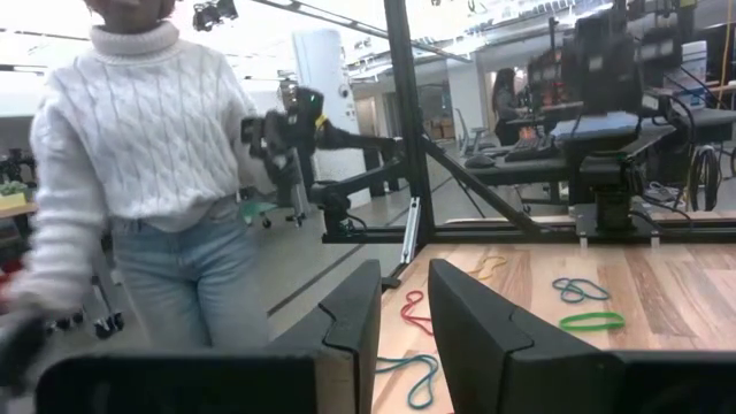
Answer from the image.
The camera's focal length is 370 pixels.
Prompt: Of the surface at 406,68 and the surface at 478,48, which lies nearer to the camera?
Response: I'd say the surface at 406,68.

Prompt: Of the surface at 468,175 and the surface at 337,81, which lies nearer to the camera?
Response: I'd say the surface at 468,175.

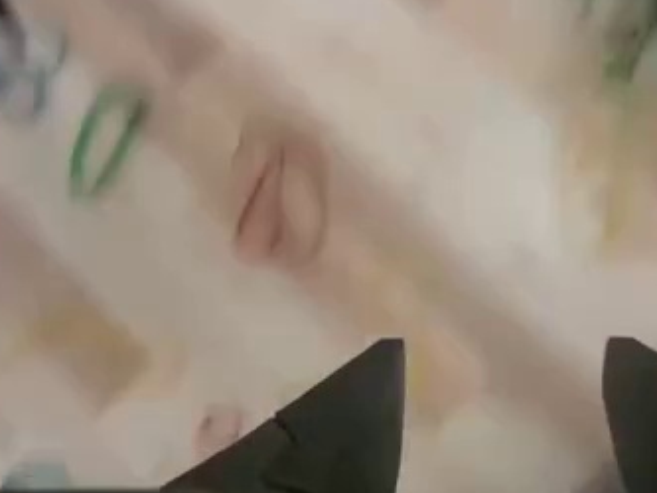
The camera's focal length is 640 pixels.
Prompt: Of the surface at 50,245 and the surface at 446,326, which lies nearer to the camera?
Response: I'd say the surface at 446,326.

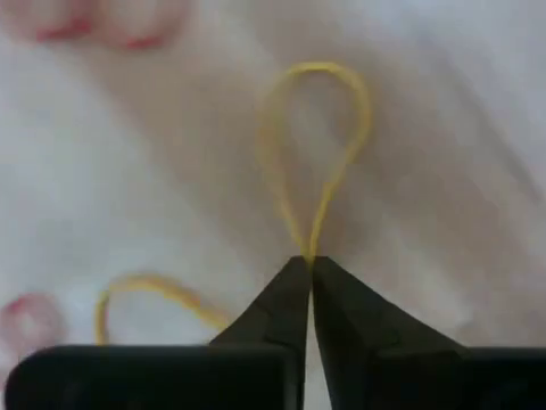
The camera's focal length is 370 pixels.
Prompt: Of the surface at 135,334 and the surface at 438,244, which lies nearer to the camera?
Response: I'd say the surface at 438,244.

